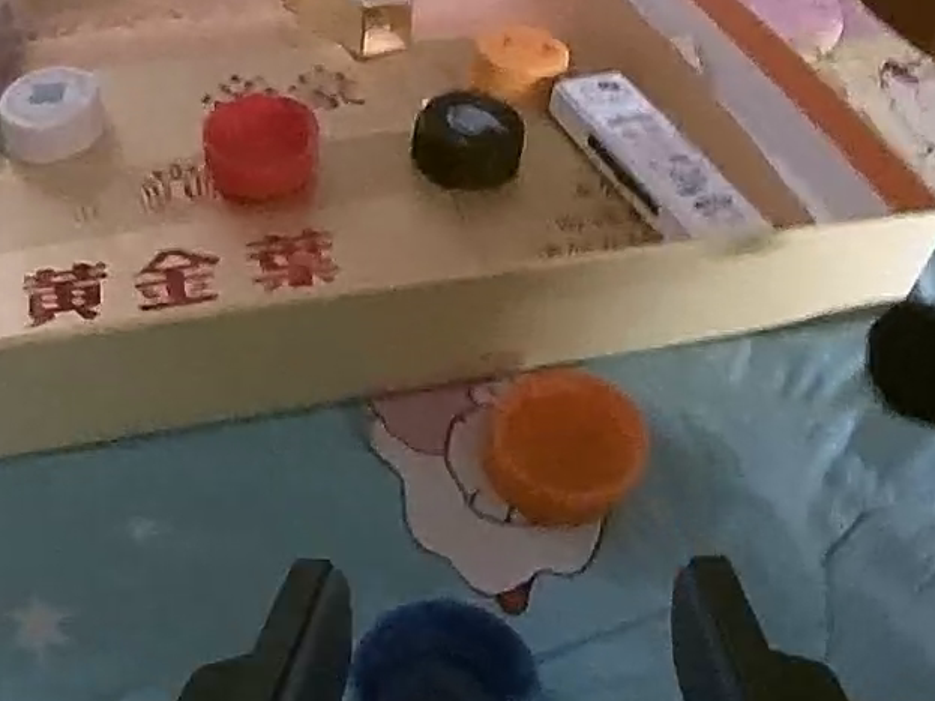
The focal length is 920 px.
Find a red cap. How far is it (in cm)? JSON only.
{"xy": [257, 137], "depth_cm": 22.1}
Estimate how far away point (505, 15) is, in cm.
31.3
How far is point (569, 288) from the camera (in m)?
0.186
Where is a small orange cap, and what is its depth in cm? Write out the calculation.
Pixel: (566, 436)
Opposite edges: (507, 388), (619, 499)
Size in pixels = √((619 - 507)² + (499 - 388)²) = 158 px
Physical size ≈ 3.1 cm
Distance from the camera = focal length × physical size / size in pixels = 920 × 3.1 / 158 = 18.1 cm
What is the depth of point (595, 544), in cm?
17.3
